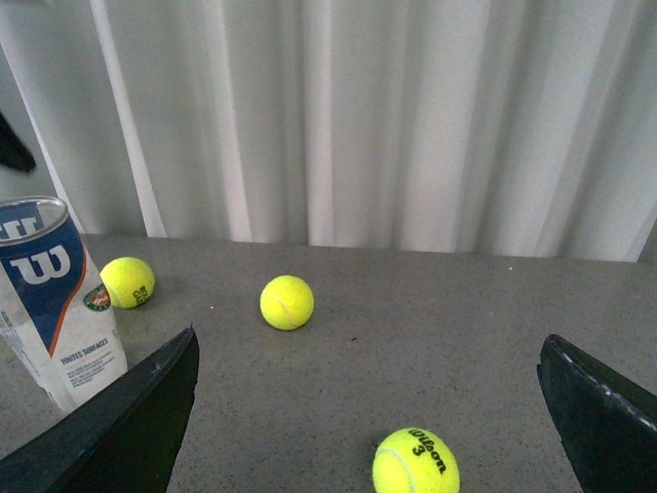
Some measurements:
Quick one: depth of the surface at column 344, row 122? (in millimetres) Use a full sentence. The surface at column 344, row 122 appears at a camera distance of 597 millimetres.
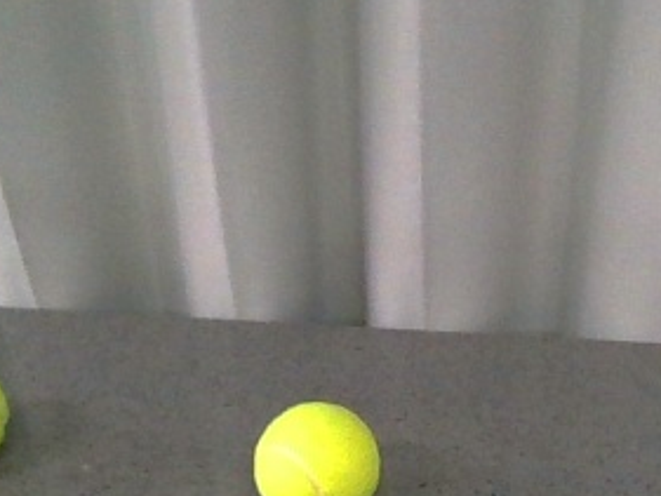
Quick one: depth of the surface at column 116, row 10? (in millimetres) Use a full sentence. The surface at column 116, row 10 appears at a camera distance of 661 millimetres.
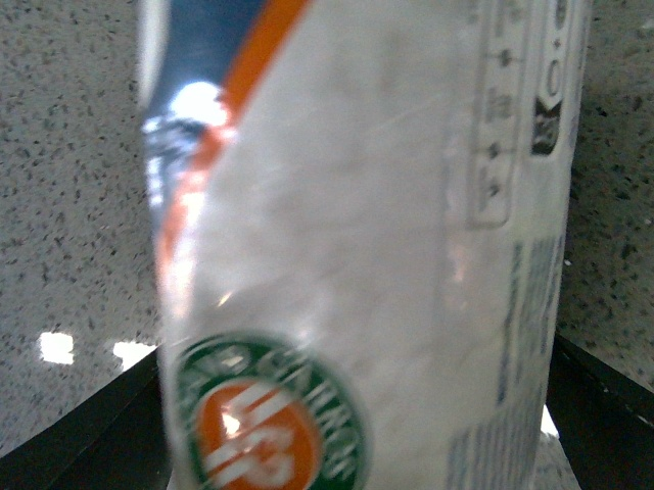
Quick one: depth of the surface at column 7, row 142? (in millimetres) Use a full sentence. The surface at column 7, row 142 appears at a camera distance of 135 millimetres.
